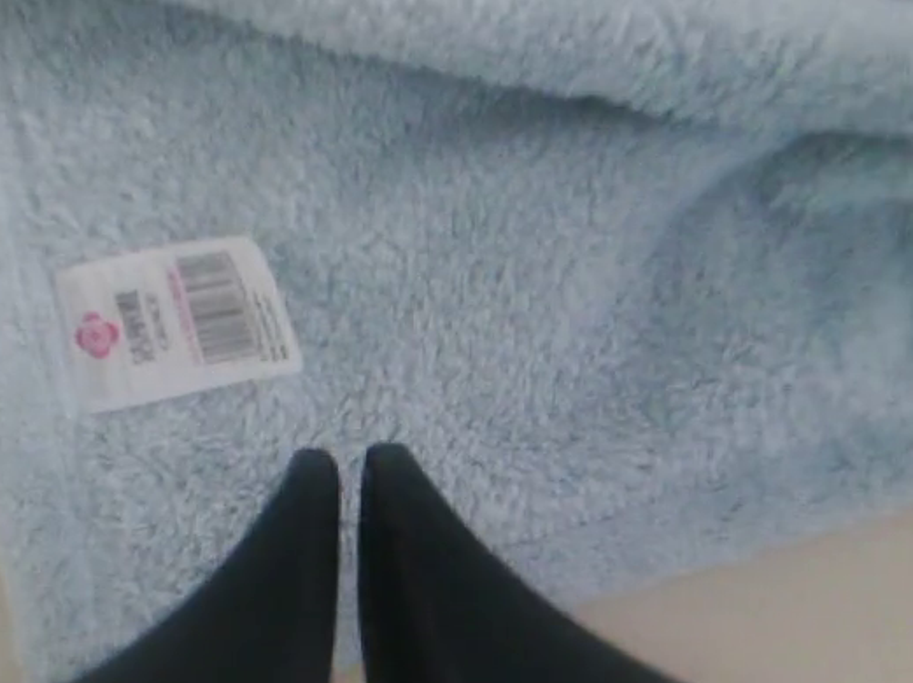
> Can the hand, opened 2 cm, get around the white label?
no
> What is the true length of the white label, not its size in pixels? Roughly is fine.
~4 cm
